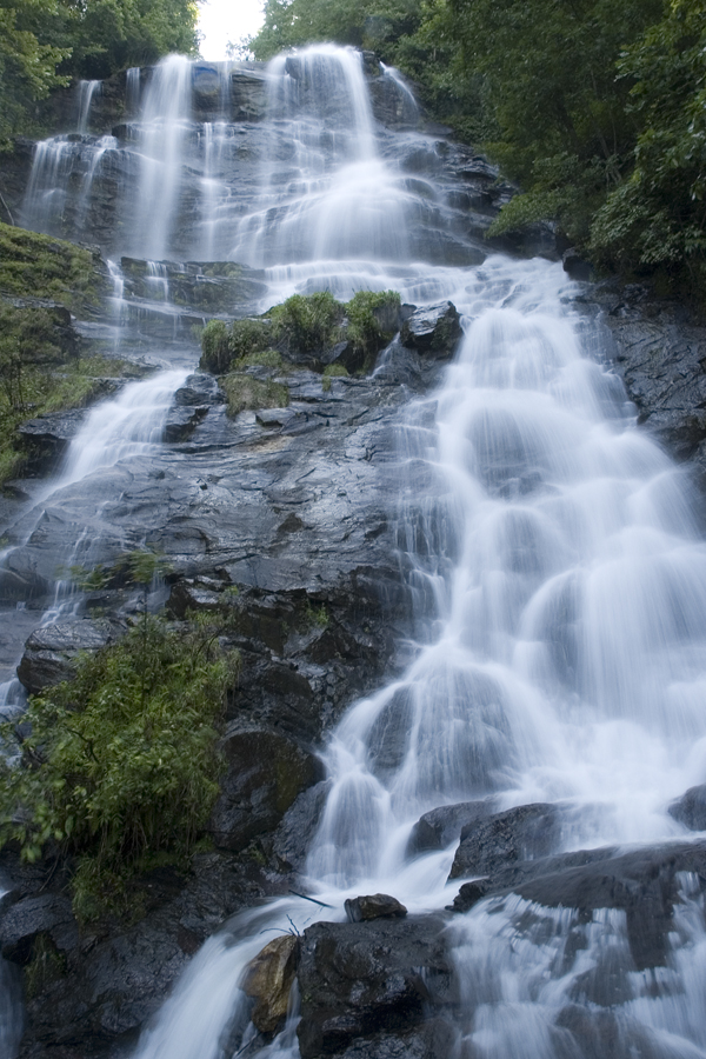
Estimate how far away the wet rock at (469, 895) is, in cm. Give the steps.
Edges: (451, 909), (489, 878)
Actual size ≈ 32.3 cm
Size in pixels = √((489 − 451)² + (909 − 878)²) = 49 px
Focal length ≈ 700 px
Depth = focal length × actual size ÷ size in pixels = 700 × 32.3 ÷ 49 = 461.4 cm
